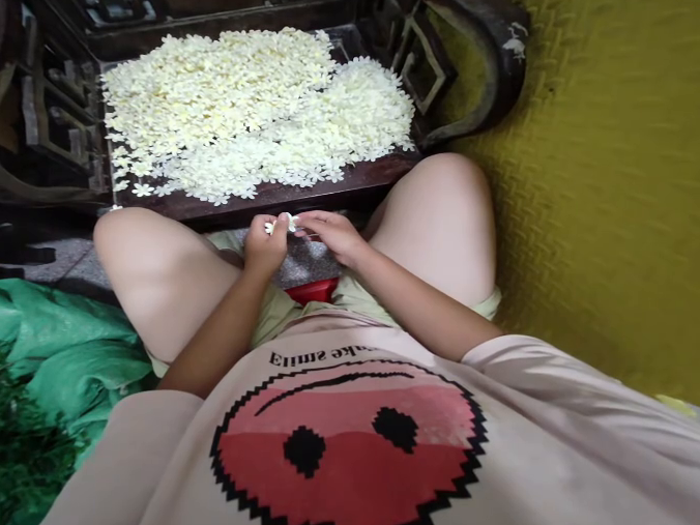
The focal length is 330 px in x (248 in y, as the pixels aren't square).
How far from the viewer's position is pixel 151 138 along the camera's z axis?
498 mm

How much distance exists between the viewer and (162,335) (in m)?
0.38

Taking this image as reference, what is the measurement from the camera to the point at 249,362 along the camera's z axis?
31.3cm

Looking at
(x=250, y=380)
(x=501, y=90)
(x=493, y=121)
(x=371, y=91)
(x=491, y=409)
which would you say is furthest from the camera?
(x=371, y=91)

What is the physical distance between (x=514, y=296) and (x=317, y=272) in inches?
18.38

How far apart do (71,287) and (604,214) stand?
105.7 centimetres

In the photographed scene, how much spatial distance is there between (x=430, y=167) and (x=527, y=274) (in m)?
0.23

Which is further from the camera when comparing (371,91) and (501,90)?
(371,91)

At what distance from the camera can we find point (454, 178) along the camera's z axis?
0.44 m

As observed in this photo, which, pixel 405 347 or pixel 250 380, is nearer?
pixel 250 380

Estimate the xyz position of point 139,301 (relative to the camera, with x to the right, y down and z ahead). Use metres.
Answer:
(-0.249, 0.061, 0.365)

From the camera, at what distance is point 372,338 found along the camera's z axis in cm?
37.0

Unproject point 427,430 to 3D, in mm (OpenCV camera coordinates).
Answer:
(42, 128, 222)

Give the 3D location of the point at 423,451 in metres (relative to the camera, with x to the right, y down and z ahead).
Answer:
(0.037, 0.134, 0.208)

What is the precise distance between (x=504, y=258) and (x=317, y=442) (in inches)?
16.45

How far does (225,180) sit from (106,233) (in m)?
0.21

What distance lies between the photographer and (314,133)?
20.41 inches

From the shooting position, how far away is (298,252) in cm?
87.1

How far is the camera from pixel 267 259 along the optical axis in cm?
40.1

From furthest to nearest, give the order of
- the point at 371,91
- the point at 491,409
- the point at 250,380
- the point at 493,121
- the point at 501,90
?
the point at 371,91 → the point at 493,121 → the point at 501,90 → the point at 250,380 → the point at 491,409

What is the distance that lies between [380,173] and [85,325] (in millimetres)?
573

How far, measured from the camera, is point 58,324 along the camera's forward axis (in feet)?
1.44

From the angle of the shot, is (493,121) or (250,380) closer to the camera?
(250,380)
